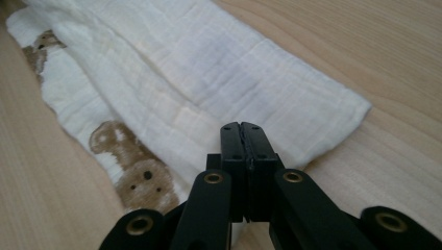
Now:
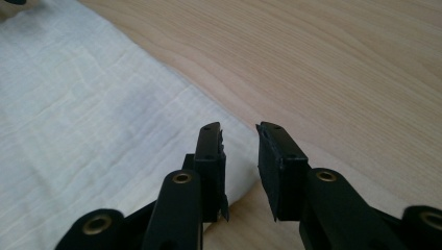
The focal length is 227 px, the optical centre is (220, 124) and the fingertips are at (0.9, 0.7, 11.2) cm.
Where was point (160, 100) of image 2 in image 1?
[234, 52]
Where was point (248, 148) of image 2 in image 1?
[338, 99]
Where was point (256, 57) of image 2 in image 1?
[333, 14]
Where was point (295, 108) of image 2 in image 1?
[380, 67]
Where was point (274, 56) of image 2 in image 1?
[353, 13]
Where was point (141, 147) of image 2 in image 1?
[217, 97]
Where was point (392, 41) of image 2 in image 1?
out of view
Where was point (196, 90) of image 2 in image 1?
[272, 43]
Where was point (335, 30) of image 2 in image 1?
out of view
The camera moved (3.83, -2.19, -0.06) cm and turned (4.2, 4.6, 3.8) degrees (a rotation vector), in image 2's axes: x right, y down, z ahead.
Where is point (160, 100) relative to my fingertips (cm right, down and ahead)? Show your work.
Same point in image 1: (234, 52)
Lens distortion: small
Without the rotation = (234, 52) rotated by (-4.2, -4.6, -3.8) degrees = (212, 70)
Shift in x = 212 - 160 = 52 px
Pixels from centre = 212 - 220 = -8 px
Depth = (focal length * move right - pixels from centre * move ahead) / shift = (227 * 3.83 - (-8) * (-0.06)) / 52 = (869.41 - 0.48) / 52 = 868.93 / 52 = 16.7 cm
Right of the camera = (x - centre x) * depth / focal length = (160 - 220) * 16.7 / 227 = -4.4 cm
Down from the camera = (y - centre y) * depth / focal length = (100 - 124) * 16.7 / 227 = -1.8 cm
Offset = (right, down, depth) - fingertips = (-4.4, -1.8, 16.7) - (0.9, 0.7, 11.2) = (-5.3, -2.5, 5.5) cm
Between the fingers? no
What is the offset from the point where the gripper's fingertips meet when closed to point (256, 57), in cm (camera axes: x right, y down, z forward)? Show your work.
Same point in image 1: (333, 14)
Lens distortion: small
Without the rotation = (333, 14) rotated by (-4.2, -4.6, -3.8) degrees = (302, 31)
Shift in x = 302 - 256 = 46 px
Pixels from centre = 302 - 220 = 82 px
Depth = (focal length * move right - pixels from centre * move ahead) / shift = (227 * 3.83 - 82 * (-0.06)) / 46 = (869.41 - (-4.92)) / 46 = 874.33 / 46 = 19.0 cm
Right of the camera = (x - centre x) * depth / focal length = (256 - 220) * 19.0 / 227 = 3.0 cm
Down from the camera = (y - centre y) * depth / focal length = (57 - 124) * 19.0 / 227 = -5.6 cm
Offset = (right, down, depth) - fingertips = (3.0, -5.6, 19.0) - (0.9, 0.7, 11.2) = (2.1, -6.3, 7.8) cm
Between the fingers? no
